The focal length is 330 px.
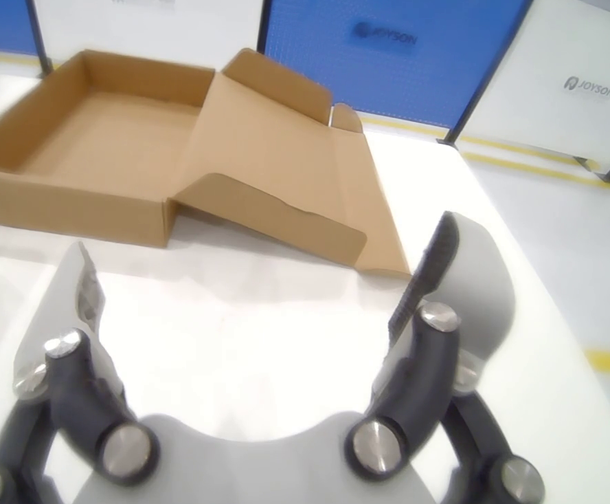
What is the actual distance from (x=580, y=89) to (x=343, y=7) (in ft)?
5.990

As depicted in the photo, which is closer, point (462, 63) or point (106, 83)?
point (106, 83)

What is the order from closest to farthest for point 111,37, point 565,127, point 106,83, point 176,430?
point 176,430, point 106,83, point 111,37, point 565,127

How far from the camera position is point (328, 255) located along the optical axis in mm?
353

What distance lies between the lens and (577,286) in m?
1.894

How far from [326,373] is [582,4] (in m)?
2.894

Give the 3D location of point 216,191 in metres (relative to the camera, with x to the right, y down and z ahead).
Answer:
(-0.078, -0.052, 0.279)

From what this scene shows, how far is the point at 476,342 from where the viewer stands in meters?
0.083

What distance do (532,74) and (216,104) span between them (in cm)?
274.0

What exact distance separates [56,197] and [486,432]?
33.7 centimetres

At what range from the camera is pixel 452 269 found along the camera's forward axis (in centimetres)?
8.4

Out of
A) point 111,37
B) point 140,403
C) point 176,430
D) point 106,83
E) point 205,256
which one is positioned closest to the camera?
point 176,430

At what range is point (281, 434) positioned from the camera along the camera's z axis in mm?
250

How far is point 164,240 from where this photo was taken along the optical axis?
316mm

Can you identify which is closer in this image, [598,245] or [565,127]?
[598,245]

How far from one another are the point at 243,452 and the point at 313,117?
0.552 meters

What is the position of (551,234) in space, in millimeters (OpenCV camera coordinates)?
(1495, -108, 2154)

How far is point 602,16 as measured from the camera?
2042 millimetres

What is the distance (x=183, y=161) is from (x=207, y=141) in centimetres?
5.1

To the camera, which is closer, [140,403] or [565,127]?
[140,403]

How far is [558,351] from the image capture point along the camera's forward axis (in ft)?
1.221

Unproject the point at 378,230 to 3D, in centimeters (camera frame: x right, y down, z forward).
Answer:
(8.6, -2.5, 41.8)

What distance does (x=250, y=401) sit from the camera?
0.259m
